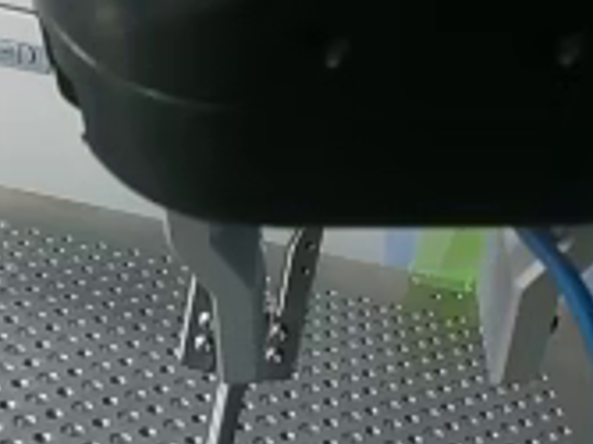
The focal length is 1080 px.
the spot at (126, 424) distance to camera ... 17.8 inches.
the spot at (129, 321) distance to camera ... 21.7 inches.
the spot at (86, 349) distance to camera ... 20.1 inches.
